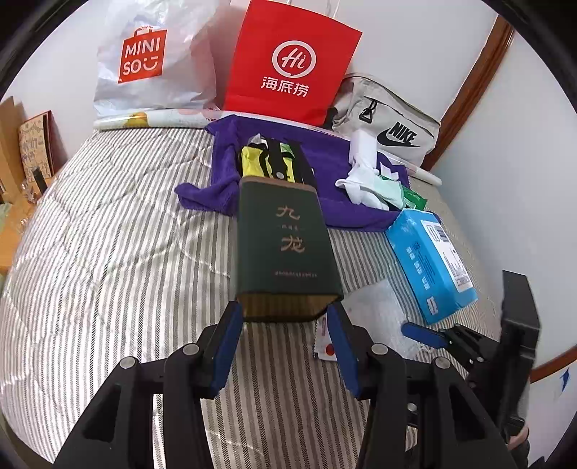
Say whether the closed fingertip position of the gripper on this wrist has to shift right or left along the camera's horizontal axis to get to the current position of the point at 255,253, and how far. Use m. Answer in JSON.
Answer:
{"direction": "left", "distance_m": 0.020}

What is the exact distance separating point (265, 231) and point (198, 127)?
0.298 m

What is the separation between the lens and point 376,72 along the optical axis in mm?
420

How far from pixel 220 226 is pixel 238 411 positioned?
183 millimetres

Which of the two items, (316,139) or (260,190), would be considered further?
(316,139)

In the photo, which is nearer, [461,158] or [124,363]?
[124,363]

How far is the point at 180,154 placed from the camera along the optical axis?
0.284 m

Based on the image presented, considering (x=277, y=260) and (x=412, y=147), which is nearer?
(x=277, y=260)

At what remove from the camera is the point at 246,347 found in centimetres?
17.0

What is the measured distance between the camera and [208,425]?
12.3cm

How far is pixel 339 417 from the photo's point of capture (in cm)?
15.3

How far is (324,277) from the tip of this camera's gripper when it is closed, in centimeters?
4.1

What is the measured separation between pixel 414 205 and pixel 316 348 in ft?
0.944

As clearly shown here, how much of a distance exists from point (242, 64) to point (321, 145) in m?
0.229

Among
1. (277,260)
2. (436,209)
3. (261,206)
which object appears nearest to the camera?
(277,260)

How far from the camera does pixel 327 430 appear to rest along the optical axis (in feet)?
0.470

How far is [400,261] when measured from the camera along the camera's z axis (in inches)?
11.24

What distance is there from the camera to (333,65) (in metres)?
0.322

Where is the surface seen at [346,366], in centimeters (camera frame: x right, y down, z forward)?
(2.5, 4.7, 7.9)

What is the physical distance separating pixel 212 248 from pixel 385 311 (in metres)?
0.203

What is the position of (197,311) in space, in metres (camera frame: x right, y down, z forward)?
(-0.075, 0.052, 0.174)

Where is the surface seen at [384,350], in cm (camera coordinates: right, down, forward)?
(3.9, 4.0, 7.5)

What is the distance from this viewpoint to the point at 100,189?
0.679 feet

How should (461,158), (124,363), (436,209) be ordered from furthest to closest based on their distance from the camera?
1. (461,158)
2. (436,209)
3. (124,363)

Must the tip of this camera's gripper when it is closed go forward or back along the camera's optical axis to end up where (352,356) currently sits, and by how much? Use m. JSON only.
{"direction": "back", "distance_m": 0.055}

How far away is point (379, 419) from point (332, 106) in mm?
548

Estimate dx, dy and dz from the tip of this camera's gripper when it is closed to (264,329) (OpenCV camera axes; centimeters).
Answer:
(-1.8, 3.4, 5.2)
